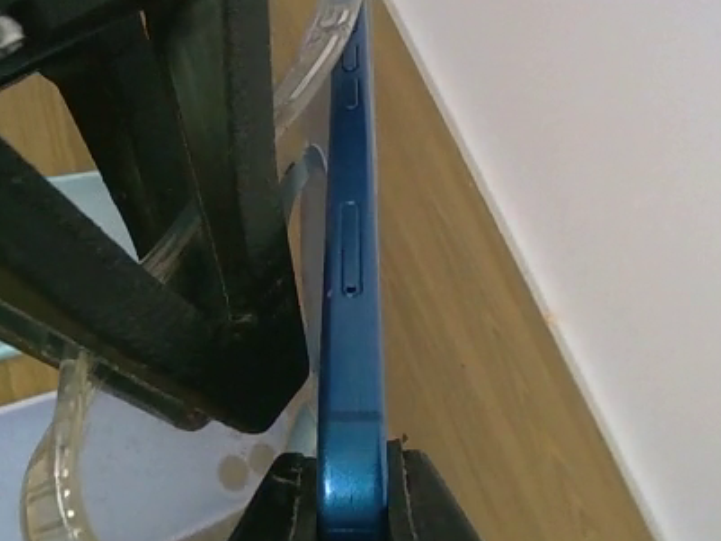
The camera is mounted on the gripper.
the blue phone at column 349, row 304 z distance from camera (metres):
0.094
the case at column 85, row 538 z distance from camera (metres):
0.097
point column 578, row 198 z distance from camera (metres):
0.517
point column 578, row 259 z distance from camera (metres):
0.527
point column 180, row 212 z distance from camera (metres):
0.112
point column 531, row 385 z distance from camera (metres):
0.481
